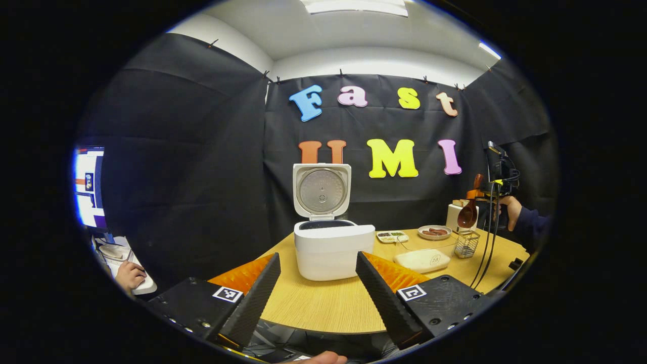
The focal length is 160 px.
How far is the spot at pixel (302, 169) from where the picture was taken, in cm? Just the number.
57.9
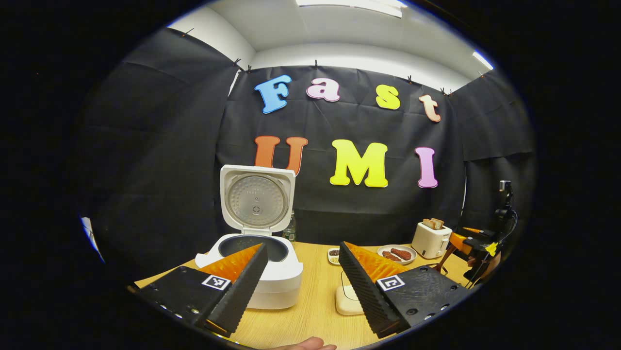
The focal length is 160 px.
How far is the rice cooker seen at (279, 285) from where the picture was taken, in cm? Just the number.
21.5
